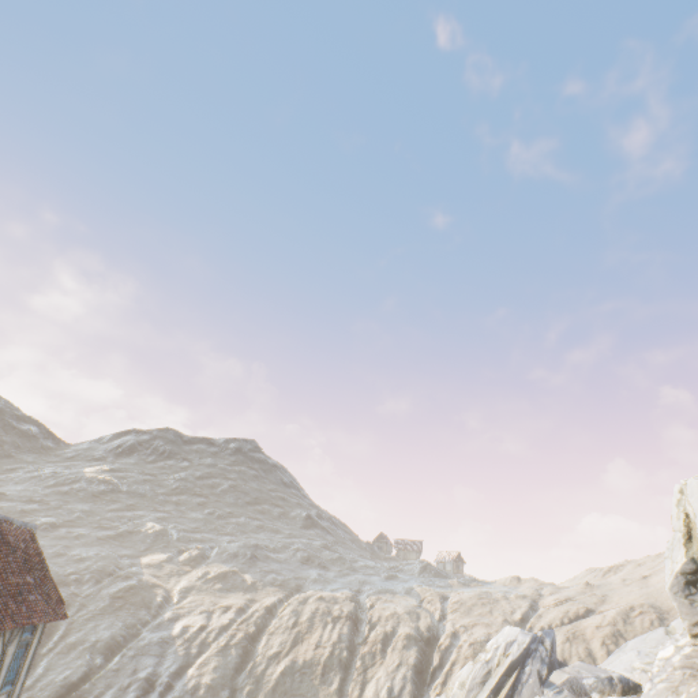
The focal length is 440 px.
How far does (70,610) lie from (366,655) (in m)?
28.5

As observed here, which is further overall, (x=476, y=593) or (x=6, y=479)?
(x=6, y=479)

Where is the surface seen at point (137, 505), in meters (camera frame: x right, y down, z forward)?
(-37.34, 28.44, 79.81)

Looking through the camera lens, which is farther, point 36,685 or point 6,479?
point 6,479

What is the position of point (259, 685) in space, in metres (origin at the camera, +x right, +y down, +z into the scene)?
(-7.08, 27.53, 34.74)

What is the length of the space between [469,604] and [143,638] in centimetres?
3442

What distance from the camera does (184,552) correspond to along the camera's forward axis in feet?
205

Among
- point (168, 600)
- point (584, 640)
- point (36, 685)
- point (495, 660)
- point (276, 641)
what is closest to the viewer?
point (495, 660)

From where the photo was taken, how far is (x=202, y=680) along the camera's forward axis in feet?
113

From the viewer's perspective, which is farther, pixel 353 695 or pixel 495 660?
pixel 353 695

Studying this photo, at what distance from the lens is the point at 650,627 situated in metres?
35.2

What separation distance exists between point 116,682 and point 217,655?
7690mm

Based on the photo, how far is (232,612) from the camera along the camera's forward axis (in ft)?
150

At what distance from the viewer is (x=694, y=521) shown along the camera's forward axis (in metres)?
21.8

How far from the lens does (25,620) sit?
45.2ft

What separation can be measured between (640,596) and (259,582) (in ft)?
146

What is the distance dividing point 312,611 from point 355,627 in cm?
488

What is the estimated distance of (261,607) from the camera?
47.1 m

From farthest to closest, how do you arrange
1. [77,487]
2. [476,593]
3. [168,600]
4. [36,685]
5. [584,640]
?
1. [77,487]
2. [476,593]
3. [168,600]
4. [584,640]
5. [36,685]

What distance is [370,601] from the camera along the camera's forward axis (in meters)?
50.8

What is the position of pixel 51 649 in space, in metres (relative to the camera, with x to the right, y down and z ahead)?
(-24.12, 24.84, 36.48)

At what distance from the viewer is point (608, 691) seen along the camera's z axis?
21.2 meters

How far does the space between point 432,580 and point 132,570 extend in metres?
43.4
